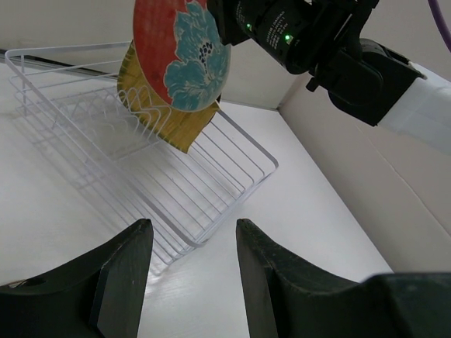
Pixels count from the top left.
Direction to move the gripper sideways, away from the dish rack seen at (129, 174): right.
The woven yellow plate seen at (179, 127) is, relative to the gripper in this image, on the left.
